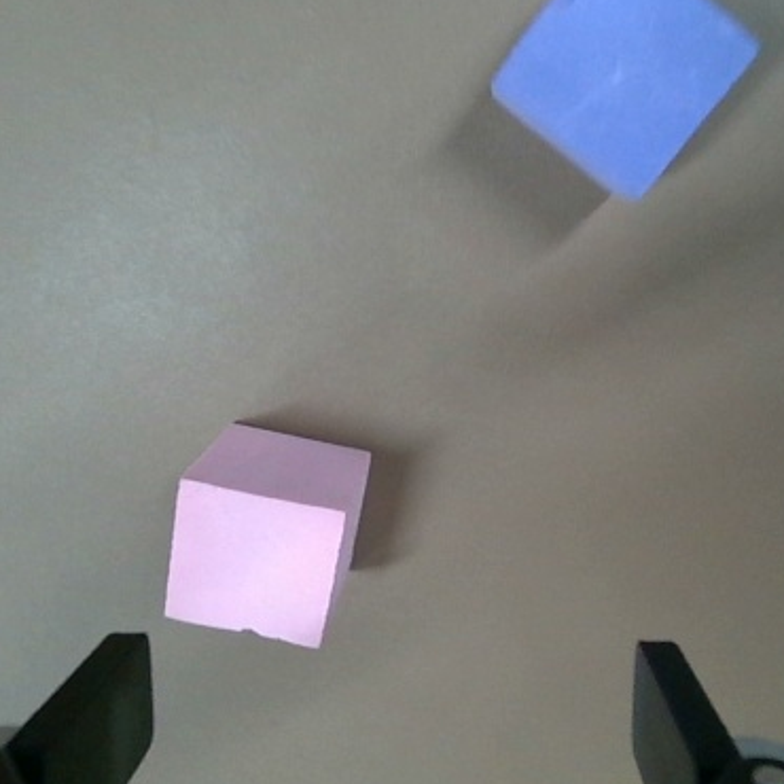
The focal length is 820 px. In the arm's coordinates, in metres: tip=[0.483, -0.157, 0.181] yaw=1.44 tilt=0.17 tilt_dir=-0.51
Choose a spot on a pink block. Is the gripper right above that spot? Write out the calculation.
Pink block: pixel (272, 501)
Where the gripper would land: (448, 408)
Offset right in the picture ≈ -0.061 m
Offset up in the picture ≈ -0.017 m
Picture right, in the arm's axes = (cos(yaw), sin(yaw)) = (cos(1.44), sin(1.44)) = (0.130, 0.991)
Picture up, in the arm's axes = (-sin(yaw), cos(yaw)) = (-0.991, 0.130)
Move = offset right * picture right + offset up * picture up = -0.061 * (0.130, 0.991) + (-0.017) * (-0.991, 0.130) = (0.009, -0.063) m
Target = tip + move = (0.483, -0.157) + (0.009, -0.063) = (0.492, -0.220) m
Length of the move = sqrt(0.009^2 + (-0.063)^2) = 0.064 m
Lined up (within 0.02 m)? 0.064 >= 0.02, so no
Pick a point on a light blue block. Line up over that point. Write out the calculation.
Light blue block: pixel (630, 56)
Where the gripper would land: (448, 408)
Offset right in the picture ≈ 0.062 m
Offset up in the picture ≈ 0.131 m
Picture right, in the arm's axes = (cos(yaw), sin(yaw)) = (cos(1.44), sin(1.44)) = (0.130, 0.991)
Picture up, in the arm's axes = (-sin(yaw), cos(yaw)) = (-0.991, 0.130)
Move = offset right * picture right + offset up * picture up = 0.062 * (0.130, 0.991) + 0.131 * (-0.991, 0.130) = (-0.122, 0.078) m
Target = tip + move = (0.483, -0.157) + (-0.122, 0.078) = (0.361, -0.079) m
Length of the move = sqrt((-0.122)^2 + 0.078^2) = 0.145 m
Lined up before the move (within 0.02 m)? 0.145 >= 0.02, so no
